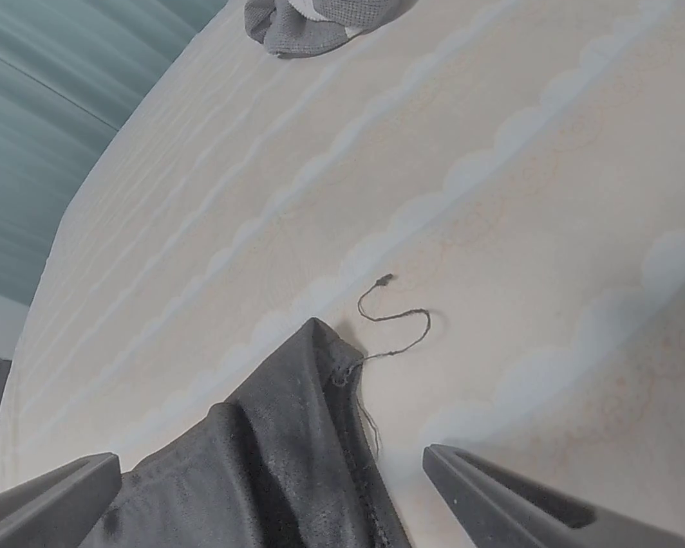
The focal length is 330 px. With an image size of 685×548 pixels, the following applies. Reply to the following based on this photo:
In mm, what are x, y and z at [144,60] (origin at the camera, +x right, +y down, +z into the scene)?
(-766, -910, 1085)

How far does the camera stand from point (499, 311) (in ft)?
0.354

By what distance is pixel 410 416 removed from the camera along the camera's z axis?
0.108 m

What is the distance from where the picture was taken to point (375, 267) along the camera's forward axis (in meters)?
0.141

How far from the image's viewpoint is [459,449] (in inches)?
3.62

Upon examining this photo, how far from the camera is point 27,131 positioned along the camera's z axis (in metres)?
1.037

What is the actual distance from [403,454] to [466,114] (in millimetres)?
143

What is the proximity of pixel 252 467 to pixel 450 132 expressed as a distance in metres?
0.165

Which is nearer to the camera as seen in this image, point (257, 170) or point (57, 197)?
point (257, 170)

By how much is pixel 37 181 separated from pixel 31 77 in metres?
0.560

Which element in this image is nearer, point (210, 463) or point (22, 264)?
point (210, 463)

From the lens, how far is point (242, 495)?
104 millimetres

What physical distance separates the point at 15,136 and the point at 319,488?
1.893 metres

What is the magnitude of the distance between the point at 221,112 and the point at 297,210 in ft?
0.754

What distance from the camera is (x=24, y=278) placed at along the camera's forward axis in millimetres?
1578

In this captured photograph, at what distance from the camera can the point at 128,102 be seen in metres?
1.179

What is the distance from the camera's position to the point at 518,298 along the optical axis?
10.6 centimetres

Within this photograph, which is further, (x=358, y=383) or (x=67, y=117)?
(x=67, y=117)

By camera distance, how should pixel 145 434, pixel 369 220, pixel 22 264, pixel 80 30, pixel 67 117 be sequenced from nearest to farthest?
1. pixel 369 220
2. pixel 145 434
3. pixel 80 30
4. pixel 67 117
5. pixel 22 264

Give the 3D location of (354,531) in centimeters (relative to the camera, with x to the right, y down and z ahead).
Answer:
(0.8, 8.1, 9.0)

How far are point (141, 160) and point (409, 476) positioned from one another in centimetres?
58.6

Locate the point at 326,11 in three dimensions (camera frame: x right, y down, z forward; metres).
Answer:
(-0.002, -0.206, 0.227)

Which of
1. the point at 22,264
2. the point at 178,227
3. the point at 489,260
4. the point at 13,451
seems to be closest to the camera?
the point at 489,260
